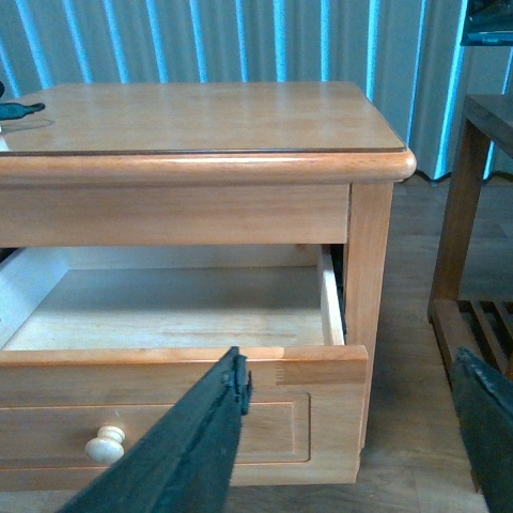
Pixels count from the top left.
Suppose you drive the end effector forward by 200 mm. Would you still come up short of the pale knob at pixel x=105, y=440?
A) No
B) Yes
A
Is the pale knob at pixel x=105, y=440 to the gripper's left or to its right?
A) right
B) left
B
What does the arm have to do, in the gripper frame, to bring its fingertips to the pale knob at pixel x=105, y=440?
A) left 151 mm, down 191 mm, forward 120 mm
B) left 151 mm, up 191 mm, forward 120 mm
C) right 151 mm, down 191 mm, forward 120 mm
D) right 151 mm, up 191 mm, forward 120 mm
A
